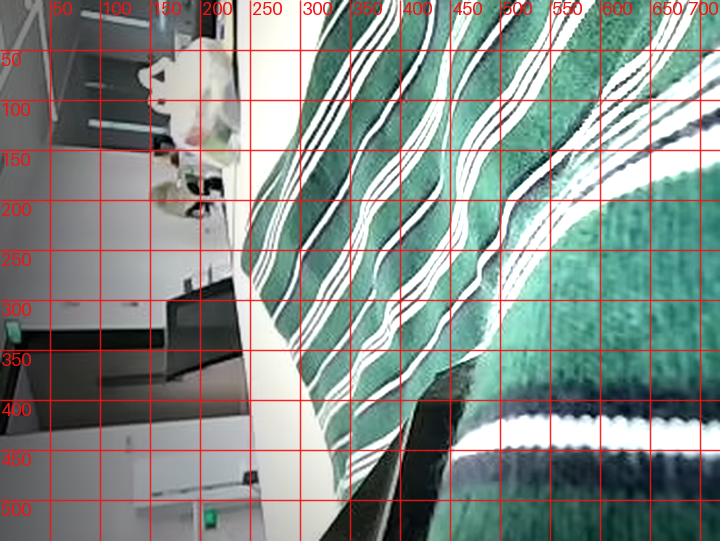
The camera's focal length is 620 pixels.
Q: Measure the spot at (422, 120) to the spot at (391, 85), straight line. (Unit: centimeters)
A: Around 2.6cm, point to point.
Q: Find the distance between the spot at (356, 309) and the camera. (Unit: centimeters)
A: Approximately 22.2cm.
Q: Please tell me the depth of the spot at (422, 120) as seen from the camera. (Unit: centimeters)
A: About 18.2cm.
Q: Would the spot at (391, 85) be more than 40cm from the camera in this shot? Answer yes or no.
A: no
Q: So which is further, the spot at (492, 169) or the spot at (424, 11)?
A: The farther one is the spot at (424, 11).
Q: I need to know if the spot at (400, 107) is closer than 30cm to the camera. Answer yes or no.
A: yes
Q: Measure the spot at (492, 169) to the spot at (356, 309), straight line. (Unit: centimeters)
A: I'd say 9.8cm.
